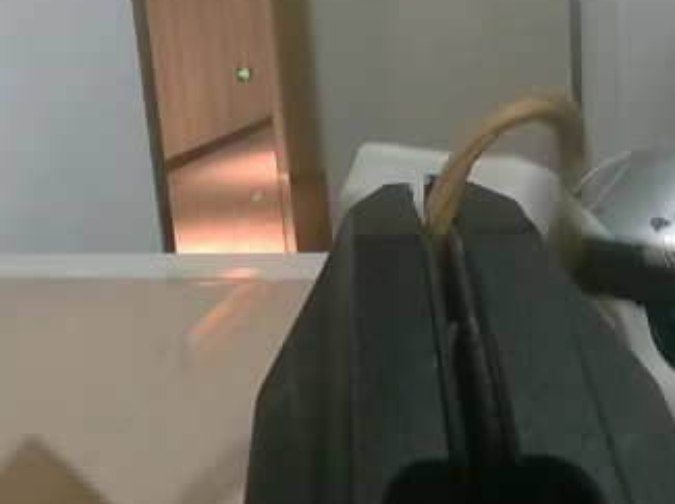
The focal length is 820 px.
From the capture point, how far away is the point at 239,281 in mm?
812

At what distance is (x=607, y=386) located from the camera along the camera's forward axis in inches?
2.54

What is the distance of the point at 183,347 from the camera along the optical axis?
0.66m

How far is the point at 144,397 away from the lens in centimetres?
57.8

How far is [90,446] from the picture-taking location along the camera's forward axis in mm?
512

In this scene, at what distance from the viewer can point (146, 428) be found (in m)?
0.53

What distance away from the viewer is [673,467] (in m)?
0.06

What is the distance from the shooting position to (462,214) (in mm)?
80

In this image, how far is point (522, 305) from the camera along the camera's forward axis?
68 mm
